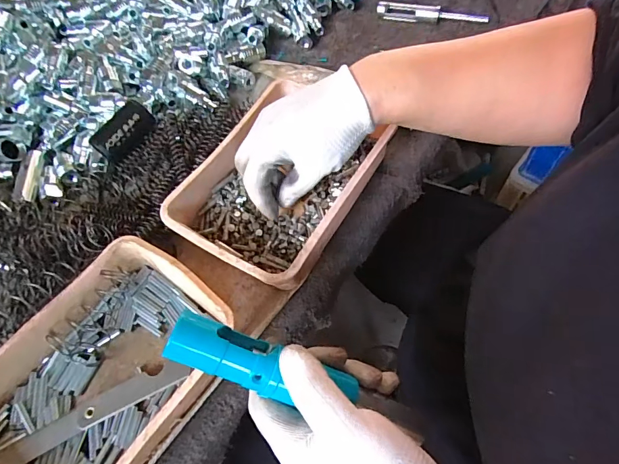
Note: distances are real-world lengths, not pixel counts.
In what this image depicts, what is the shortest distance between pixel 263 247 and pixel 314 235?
0.06 meters

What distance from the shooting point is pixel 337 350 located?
0.26m

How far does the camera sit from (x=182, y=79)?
1.413ft

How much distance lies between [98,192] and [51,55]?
0.19m

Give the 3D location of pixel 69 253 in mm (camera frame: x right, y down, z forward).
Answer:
(-203, 18, 335)

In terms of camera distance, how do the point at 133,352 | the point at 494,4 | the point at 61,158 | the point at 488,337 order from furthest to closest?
the point at 494,4, the point at 61,158, the point at 133,352, the point at 488,337

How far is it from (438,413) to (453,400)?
0.02m

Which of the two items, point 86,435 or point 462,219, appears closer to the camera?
point 86,435

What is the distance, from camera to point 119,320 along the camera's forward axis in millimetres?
333

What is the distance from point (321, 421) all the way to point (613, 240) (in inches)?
6.95

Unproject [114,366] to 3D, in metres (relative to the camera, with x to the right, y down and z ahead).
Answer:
(-0.156, 0.108, 0.317)

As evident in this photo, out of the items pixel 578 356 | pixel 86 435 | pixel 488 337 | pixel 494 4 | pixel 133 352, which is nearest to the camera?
pixel 578 356

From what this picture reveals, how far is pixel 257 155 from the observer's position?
30.4cm

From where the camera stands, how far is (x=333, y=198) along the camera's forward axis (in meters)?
0.36

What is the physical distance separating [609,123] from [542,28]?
4.38 inches

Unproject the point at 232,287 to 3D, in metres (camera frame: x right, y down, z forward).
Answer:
(-0.066, 0.047, 0.339)

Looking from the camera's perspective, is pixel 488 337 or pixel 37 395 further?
pixel 37 395

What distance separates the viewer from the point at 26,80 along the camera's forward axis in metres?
0.44

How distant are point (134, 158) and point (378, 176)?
9.60 inches

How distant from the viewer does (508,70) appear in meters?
0.30

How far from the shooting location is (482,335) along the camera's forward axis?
24.4cm

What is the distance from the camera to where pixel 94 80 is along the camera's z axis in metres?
0.45

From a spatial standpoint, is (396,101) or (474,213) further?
(474,213)
